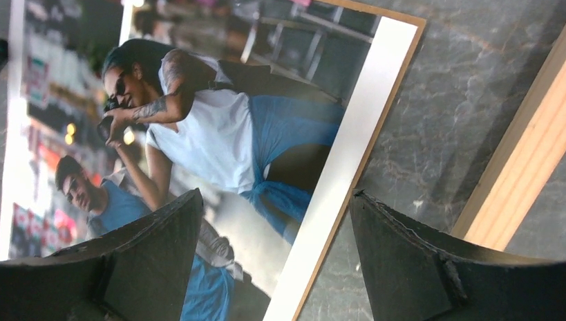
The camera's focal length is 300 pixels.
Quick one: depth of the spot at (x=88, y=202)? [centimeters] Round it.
~24 cm
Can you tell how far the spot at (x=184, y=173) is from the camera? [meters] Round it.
~0.20 m
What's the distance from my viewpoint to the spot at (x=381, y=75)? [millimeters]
~146 mm
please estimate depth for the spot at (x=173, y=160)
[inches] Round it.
~8 in
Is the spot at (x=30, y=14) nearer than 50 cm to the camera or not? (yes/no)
yes
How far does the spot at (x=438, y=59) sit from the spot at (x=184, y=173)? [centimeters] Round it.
~16 cm
